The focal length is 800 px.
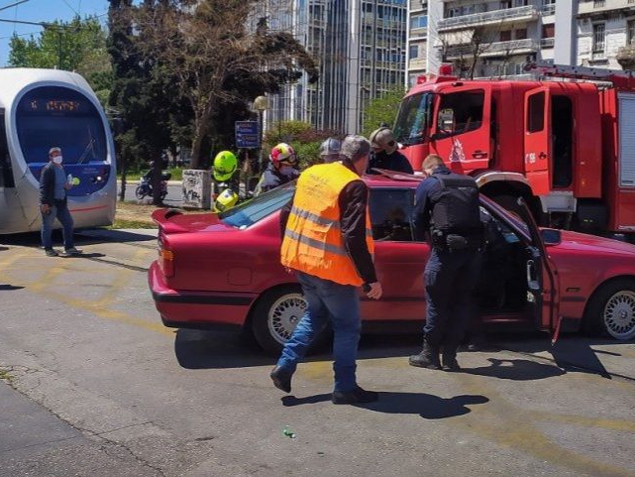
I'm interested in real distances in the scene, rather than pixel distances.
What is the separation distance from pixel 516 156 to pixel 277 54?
1379 cm

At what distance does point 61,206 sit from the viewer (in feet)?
42.4

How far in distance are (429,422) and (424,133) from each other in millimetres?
8272

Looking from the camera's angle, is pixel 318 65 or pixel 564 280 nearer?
pixel 564 280

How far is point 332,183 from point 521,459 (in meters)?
2.04

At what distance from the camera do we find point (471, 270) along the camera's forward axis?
6.20 metres

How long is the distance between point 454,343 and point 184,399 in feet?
6.97

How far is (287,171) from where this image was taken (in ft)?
33.8

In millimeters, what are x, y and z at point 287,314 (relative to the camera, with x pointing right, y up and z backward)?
(-247, -633, -6680)

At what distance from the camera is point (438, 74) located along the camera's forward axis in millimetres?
13656

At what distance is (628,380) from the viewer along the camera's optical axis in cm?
626

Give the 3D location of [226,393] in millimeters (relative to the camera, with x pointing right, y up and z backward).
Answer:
(-660, -1120, -5832)

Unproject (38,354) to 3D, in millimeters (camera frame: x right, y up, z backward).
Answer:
(-2397, -994, -6906)

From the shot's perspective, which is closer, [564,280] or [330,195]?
[330,195]

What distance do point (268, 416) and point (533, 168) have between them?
26.8ft

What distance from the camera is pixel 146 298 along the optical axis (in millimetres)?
9461

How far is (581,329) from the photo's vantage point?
7.47 meters

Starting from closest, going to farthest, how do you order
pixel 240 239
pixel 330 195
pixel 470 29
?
pixel 330 195, pixel 240 239, pixel 470 29

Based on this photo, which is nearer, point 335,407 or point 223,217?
point 335,407

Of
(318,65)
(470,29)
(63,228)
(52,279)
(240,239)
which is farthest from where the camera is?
(470,29)

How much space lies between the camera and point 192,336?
7488 mm

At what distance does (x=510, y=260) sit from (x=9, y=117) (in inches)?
406

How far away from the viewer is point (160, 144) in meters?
27.2
